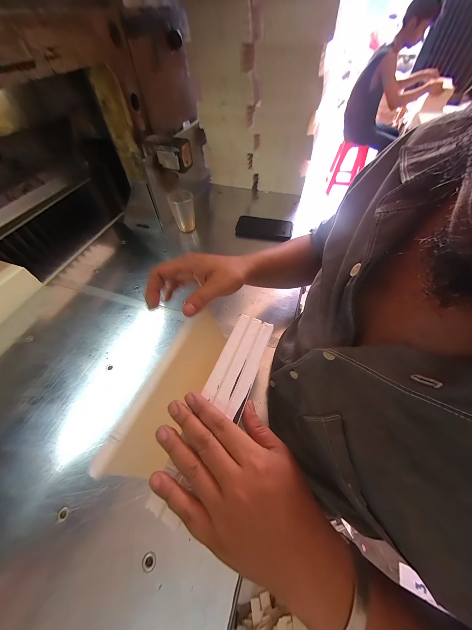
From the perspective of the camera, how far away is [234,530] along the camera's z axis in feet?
0.528

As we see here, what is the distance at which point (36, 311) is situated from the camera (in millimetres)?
480

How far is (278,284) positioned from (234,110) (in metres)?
0.564

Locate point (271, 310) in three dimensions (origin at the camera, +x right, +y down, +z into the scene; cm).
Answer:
(7.9, -1.0, 47.5)

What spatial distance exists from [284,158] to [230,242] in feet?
0.973

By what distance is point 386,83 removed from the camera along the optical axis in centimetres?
134.0

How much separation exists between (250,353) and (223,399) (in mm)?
63

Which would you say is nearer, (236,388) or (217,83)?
(236,388)

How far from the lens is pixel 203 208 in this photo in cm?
76.1

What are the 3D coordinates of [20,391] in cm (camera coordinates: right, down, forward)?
(-37.8, 13.4, 37.2)

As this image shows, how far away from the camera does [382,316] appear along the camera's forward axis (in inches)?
7.00

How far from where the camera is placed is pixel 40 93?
1.198 ft

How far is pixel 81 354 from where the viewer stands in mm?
414

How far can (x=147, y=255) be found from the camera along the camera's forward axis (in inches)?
25.21

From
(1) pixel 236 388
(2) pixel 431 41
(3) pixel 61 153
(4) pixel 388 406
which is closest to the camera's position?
(4) pixel 388 406

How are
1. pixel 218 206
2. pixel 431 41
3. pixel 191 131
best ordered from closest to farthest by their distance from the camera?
pixel 191 131 → pixel 218 206 → pixel 431 41

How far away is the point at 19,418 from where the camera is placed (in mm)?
349

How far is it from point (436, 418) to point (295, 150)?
73.5 cm

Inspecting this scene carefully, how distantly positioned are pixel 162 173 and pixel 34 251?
1.352 ft

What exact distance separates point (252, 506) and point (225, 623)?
213 millimetres

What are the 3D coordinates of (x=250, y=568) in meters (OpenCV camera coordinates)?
(0.011, 0.190, 0.159)

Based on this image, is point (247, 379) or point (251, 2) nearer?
point (247, 379)

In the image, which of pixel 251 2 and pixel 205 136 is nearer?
pixel 251 2
